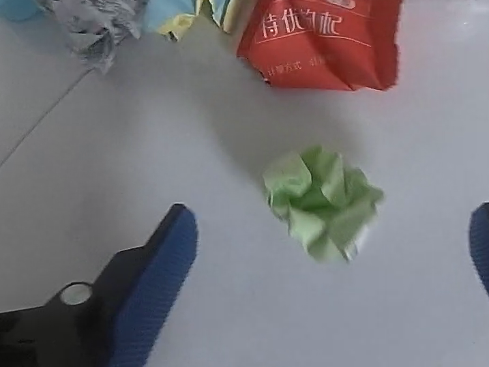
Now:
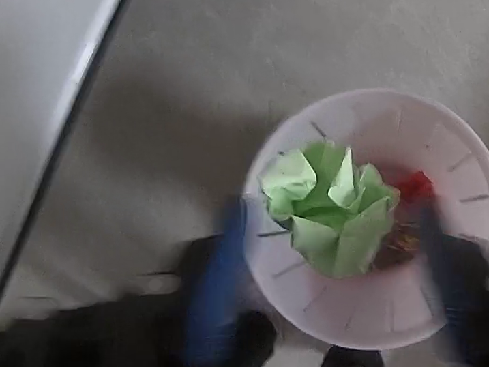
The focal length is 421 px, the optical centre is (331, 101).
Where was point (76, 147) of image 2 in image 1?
hidden
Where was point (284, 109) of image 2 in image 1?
hidden
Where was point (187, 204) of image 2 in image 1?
hidden
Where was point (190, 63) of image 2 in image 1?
hidden
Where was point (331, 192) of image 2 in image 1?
moved
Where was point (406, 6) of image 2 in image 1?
out of view
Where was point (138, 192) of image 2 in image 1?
hidden
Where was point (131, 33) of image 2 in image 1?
hidden
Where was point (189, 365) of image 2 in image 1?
on the gripper
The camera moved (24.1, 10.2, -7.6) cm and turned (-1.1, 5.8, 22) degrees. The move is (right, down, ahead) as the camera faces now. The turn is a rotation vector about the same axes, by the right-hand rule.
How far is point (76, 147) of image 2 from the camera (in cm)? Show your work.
In image 1: hidden, so can't triangulate
Depth ≈ 103.8 cm
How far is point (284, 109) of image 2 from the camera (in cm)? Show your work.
In image 1: hidden, so can't triangulate
Depth ≈ 97.0 cm
